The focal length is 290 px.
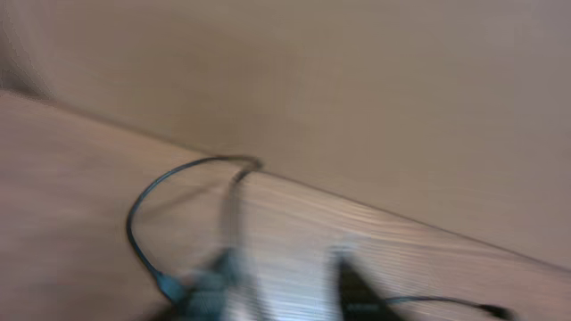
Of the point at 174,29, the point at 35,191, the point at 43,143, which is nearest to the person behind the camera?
the point at 174,29

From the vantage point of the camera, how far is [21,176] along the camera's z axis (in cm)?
30.6

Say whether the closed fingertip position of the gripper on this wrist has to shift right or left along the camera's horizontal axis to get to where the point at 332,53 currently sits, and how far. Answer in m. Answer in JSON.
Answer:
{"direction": "right", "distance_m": 0.038}

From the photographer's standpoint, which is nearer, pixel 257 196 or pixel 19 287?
pixel 19 287

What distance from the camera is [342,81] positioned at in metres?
0.257

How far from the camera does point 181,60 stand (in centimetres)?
27.3

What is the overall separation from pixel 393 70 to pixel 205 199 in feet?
0.822

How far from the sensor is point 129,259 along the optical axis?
0.977ft

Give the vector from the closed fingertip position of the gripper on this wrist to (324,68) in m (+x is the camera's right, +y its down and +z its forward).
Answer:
(0.033, -0.114, 0.154)

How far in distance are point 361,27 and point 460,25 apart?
6.7 centimetres

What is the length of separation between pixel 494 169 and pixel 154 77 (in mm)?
373

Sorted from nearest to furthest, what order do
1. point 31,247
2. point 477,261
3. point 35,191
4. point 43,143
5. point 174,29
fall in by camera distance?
point 174,29, point 31,247, point 35,191, point 43,143, point 477,261

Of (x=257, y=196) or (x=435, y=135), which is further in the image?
(x=257, y=196)

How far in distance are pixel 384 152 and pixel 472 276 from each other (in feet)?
0.824

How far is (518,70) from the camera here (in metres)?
0.217

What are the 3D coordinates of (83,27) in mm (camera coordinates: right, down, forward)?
(-188, -124, 266)

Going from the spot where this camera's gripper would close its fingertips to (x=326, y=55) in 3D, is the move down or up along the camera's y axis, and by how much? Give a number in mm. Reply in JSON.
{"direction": "up", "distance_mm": 121}

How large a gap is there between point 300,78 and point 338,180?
166 millimetres

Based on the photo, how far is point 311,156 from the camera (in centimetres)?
35.2

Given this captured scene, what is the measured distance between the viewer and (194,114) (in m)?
0.333

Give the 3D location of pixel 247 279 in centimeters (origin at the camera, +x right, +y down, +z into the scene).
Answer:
(-4.3, 13.2, 32.2)

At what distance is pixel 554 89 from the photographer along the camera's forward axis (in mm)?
223

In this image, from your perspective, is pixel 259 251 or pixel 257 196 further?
pixel 257 196

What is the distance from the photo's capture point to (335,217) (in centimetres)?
39.2

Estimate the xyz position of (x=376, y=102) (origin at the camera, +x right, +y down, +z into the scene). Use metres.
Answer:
(0.083, -0.054, 0.268)

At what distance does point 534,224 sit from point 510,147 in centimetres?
17.5

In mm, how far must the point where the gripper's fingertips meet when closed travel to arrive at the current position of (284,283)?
259
